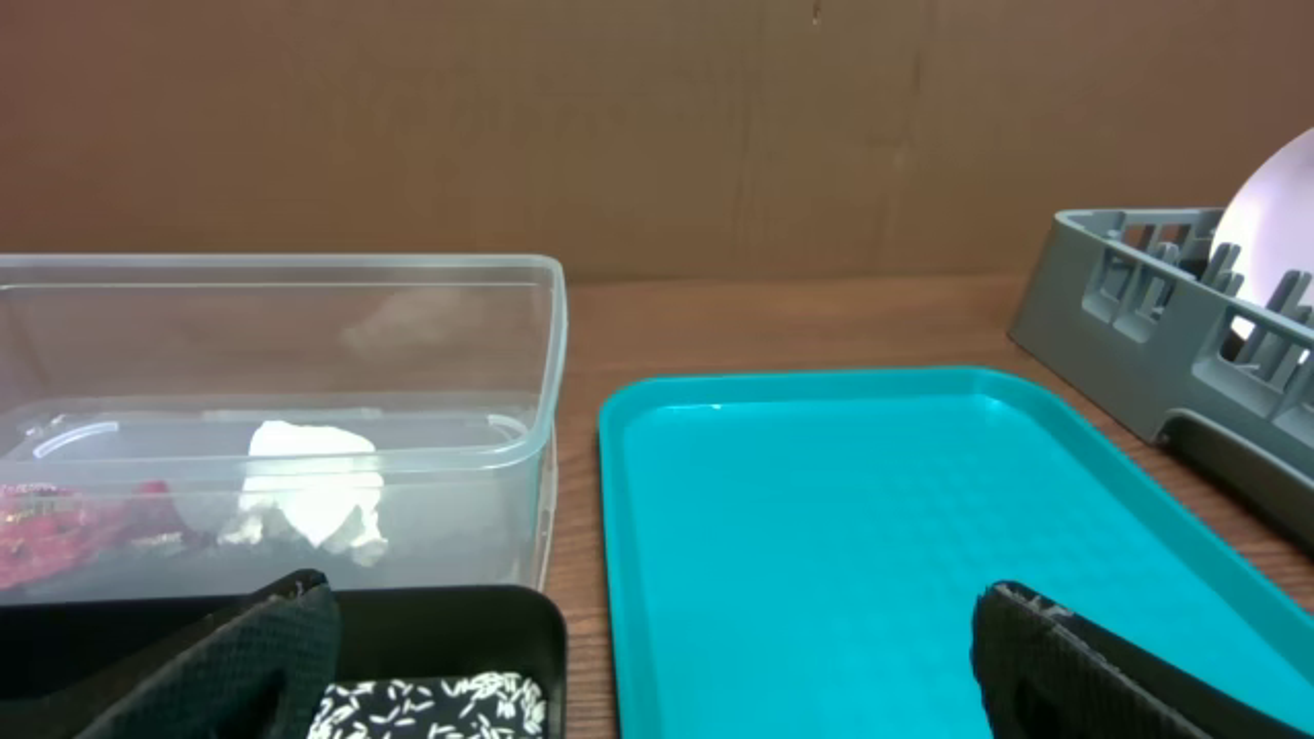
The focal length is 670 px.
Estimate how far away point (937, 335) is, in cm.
54.6
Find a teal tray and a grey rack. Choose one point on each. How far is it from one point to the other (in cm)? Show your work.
Teal tray: at (828, 499), depth ≈ 36.3 cm
Grey rack: at (1130, 310), depth ≈ 44.5 cm
Difference in the image plane ≈ 25.1 cm
Depth difference = 44.5 − 36.3 = 8.2 cm
Straight-line distance = √(difference in the image plane² + depth difference²) = √(25.1² + 8.2²) = 26.4 cm
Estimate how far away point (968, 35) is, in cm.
54.6
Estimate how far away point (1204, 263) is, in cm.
53.9
